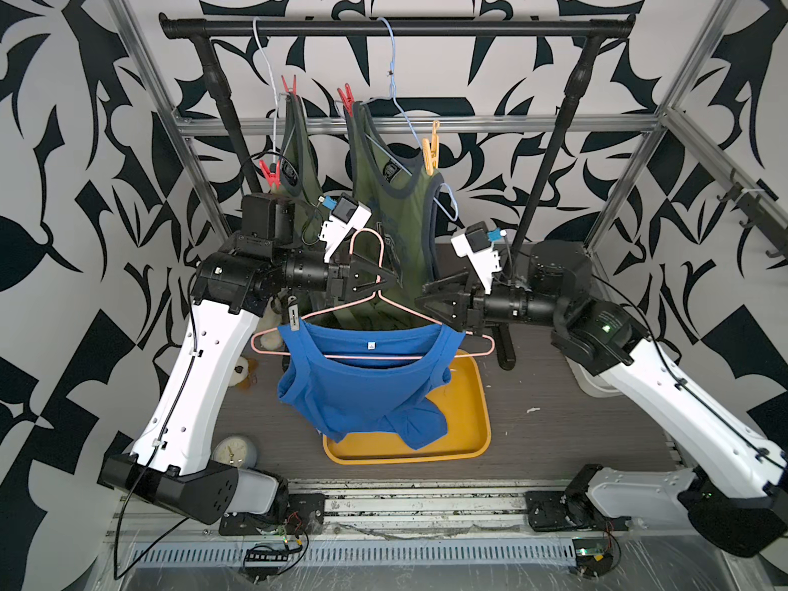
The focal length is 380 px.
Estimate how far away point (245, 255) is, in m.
0.491
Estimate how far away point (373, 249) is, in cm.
94.7
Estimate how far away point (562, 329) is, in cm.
47.0
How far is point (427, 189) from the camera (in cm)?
61.6
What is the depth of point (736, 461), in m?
0.393
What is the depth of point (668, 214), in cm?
93.6
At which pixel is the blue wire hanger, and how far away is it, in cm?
(446, 198), 115.8 cm
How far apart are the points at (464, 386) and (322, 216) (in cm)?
60.9
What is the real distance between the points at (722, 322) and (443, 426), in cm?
62.0
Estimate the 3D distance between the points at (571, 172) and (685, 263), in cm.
37.6
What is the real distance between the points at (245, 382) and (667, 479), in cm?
85.0
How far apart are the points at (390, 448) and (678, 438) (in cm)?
56.3
